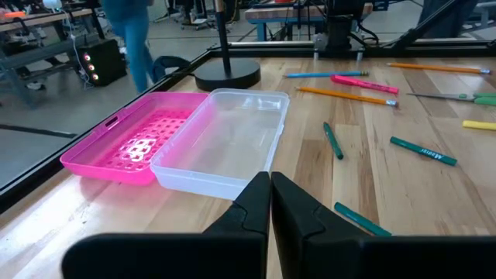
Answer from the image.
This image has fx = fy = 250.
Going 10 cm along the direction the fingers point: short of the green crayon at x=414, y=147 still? Yes.
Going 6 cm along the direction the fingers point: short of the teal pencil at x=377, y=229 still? Yes.
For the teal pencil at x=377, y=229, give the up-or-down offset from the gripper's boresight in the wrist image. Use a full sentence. In the gripper frame, the vertical correction needed to align with the teal pencil at x=377, y=229 is 9.5 cm down.
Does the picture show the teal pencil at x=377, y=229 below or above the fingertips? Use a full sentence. In the picture, the teal pencil at x=377, y=229 is below the fingertips.
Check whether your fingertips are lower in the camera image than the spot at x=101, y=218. No.
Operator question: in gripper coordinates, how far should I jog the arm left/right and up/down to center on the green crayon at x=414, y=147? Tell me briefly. The gripper should go 19.5 cm right and 5.9 cm down.
